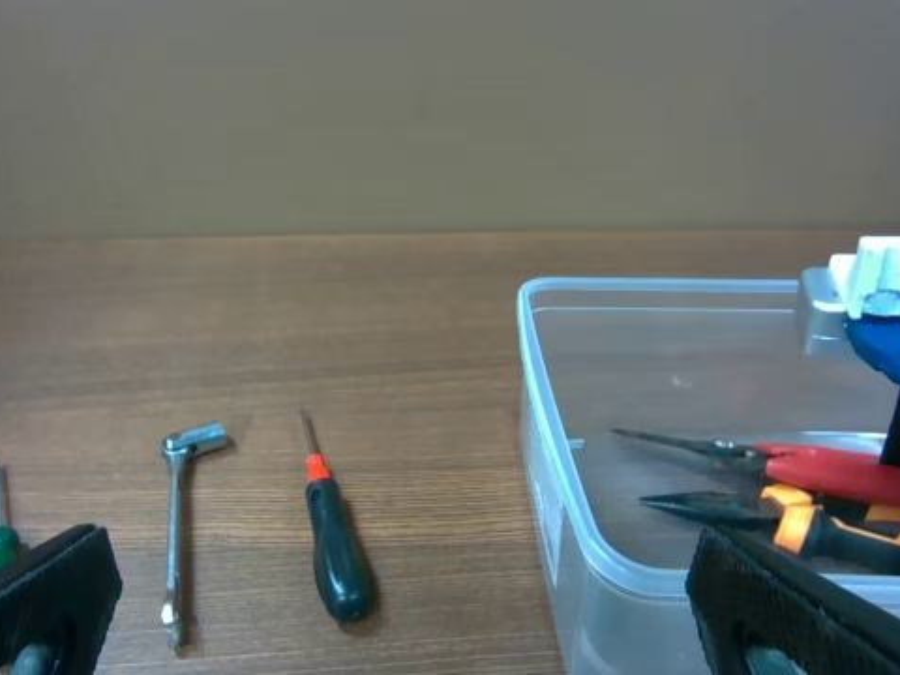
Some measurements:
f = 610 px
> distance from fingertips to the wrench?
about 0.281 metres
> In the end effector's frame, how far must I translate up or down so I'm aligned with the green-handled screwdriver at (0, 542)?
0.138 metres down
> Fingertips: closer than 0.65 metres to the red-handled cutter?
yes
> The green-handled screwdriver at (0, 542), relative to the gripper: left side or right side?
left
